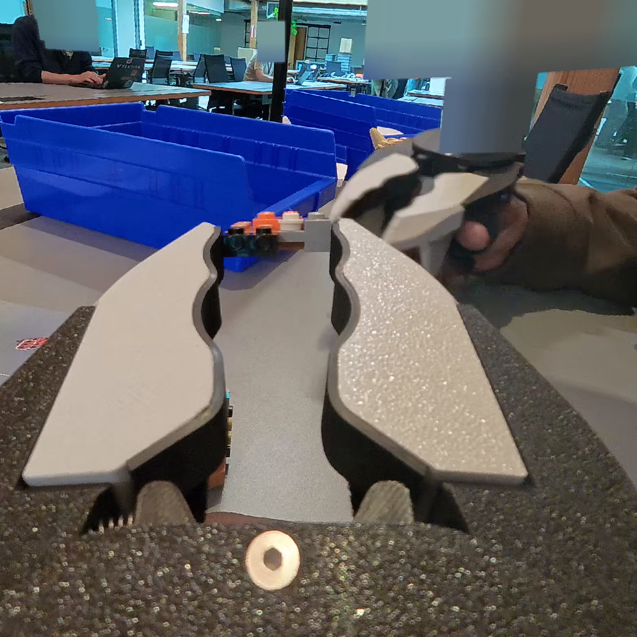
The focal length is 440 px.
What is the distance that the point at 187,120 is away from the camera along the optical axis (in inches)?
20.84

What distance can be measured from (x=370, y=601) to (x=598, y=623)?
0.025m

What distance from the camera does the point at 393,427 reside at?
0.240 feet

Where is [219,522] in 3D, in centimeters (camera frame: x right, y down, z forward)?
(-4.2, 8.0, 18.8)

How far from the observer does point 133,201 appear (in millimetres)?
376

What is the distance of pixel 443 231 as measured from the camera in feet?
0.855

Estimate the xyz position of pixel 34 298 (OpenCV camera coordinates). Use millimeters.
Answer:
(-207, -16, 303)

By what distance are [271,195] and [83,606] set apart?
1.688ft

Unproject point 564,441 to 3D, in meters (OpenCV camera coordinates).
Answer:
(0.036, 0.017, 0.074)

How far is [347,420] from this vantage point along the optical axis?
0.074 meters

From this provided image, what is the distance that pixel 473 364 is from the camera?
0.084 meters

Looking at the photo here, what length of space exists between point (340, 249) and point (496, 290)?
0.338 m

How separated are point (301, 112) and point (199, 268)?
3.062 feet

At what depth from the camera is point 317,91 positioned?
0.949 meters

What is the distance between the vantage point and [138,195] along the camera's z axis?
370mm

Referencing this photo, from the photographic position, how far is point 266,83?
14.556ft
